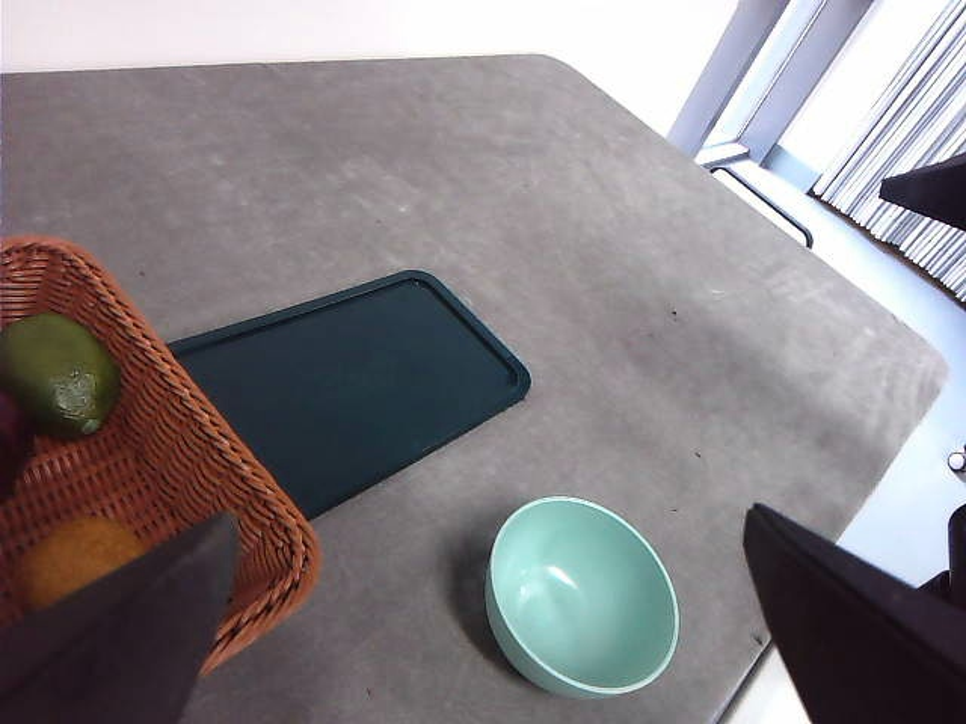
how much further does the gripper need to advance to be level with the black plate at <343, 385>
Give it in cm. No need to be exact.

37 cm

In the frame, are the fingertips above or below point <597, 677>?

above

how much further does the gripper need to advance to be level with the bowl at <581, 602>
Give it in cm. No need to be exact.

26 cm

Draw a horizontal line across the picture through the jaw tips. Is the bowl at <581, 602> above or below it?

below

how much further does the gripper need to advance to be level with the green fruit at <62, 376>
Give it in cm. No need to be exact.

24 cm

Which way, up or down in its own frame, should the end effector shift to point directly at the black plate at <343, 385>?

down

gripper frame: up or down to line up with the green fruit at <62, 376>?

down

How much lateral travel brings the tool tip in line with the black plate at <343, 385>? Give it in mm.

left 114 mm

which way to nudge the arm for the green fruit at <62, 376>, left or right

left

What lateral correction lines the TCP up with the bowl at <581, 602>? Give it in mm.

right 56 mm

